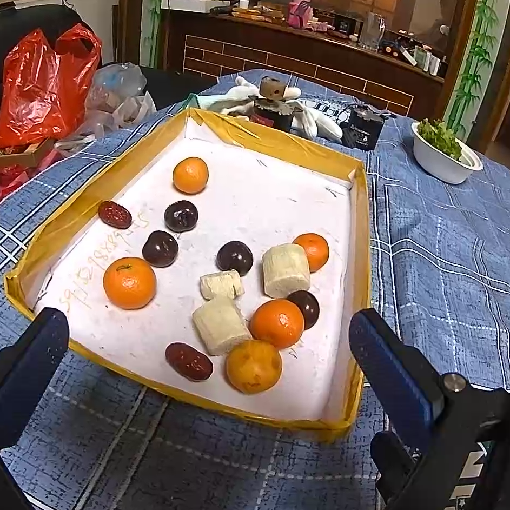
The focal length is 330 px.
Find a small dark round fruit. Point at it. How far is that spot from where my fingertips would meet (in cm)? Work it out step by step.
Where the fingertips would meet: pixel (208, 299), depth ≈ 13.1 cm
Small dark round fruit: pixel (233, 255), depth ≈ 25.2 cm
Ahead = object depth - fingertip depth = 25.2 - 13.1 = 12.1 cm
Right of the fingertips ≈ 1.9 cm
Down from the fingertips ≈ -0.2 cm
Total distance = √(ahead² + right² + down²) = √(12.1² + 1.9² + (-0.2)²) = 12.2 cm
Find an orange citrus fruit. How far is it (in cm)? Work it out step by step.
Position in the image: (128, 279)
Edge pixels: (103, 283), (156, 283)
Size in the image = 156 - 103 = 53 px
Actual size ≈ 3.6 cm
Distance from the camera = focal length × actual size / size in the image = 330 × 3.6 / 53 = 22.4 cm
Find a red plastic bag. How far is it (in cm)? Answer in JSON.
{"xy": [47, 82], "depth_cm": 73.8}
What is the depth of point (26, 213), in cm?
26.2
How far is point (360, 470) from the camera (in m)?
0.131
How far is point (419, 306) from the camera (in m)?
0.238
